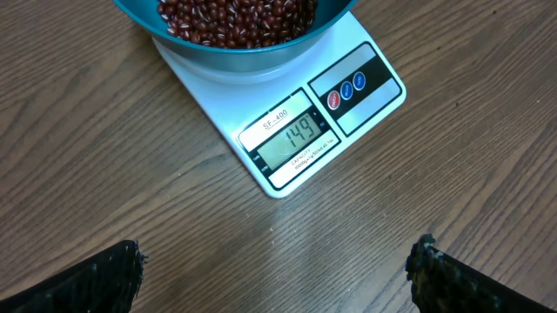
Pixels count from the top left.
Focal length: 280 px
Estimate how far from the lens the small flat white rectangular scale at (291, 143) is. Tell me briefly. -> Somewhere near 22.6 cm.
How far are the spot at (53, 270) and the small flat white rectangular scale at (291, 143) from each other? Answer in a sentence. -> That's roughly 20.5 cm.
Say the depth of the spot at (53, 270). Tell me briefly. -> 21.0 cm or so.
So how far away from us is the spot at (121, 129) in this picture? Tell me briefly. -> 23.1 cm.
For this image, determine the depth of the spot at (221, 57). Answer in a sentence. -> That's 15.3 cm.
